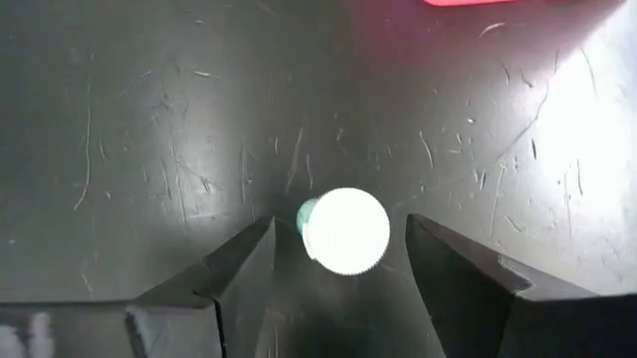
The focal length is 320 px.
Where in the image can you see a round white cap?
[343,231]

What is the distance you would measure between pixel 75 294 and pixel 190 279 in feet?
0.407

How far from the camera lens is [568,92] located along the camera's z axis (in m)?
0.189

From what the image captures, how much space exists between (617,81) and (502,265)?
203 millimetres

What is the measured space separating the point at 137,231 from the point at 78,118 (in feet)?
0.194

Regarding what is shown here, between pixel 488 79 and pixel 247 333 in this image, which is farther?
pixel 488 79

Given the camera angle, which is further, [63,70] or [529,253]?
[529,253]

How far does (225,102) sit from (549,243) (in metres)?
0.197

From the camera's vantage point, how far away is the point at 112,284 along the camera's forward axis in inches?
5.92

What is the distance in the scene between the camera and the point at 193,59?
162 millimetres

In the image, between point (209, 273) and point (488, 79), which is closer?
point (209, 273)

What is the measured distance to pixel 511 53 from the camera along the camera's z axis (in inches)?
7.30

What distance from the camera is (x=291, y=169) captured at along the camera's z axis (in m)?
0.167

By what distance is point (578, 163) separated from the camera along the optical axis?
189 millimetres

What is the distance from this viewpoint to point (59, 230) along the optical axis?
0.148 m

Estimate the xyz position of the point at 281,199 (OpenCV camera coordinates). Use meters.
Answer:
(-0.018, 0.011, 0.165)

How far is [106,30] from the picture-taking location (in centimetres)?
15.4

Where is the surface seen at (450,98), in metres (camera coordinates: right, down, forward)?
(0.075, -0.044, 0.181)
